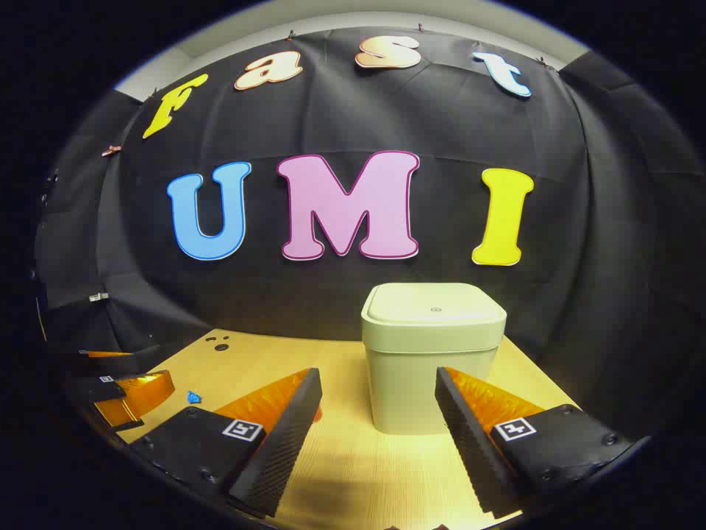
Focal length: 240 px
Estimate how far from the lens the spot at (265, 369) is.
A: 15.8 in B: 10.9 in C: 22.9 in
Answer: C
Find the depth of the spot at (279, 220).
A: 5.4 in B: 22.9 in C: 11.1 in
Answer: B
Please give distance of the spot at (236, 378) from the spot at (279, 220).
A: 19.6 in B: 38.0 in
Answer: A
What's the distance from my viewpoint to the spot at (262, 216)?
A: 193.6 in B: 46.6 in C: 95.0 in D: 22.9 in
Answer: D
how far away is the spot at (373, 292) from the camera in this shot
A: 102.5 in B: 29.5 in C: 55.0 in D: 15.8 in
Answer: D
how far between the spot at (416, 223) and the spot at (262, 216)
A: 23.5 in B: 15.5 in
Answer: B
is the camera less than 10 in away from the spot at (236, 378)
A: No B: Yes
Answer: A
